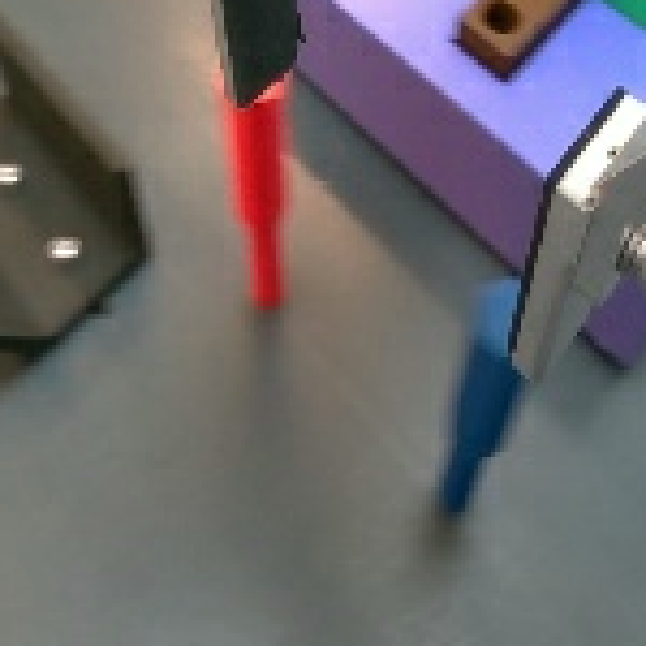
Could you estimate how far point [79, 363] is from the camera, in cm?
30.7 centimetres

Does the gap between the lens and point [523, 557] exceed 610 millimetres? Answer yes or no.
no

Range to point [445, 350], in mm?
310 millimetres

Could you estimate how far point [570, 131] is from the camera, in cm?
29.4 centimetres

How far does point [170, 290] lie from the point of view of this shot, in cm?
32.4 centimetres

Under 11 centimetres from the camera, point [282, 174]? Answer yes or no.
no

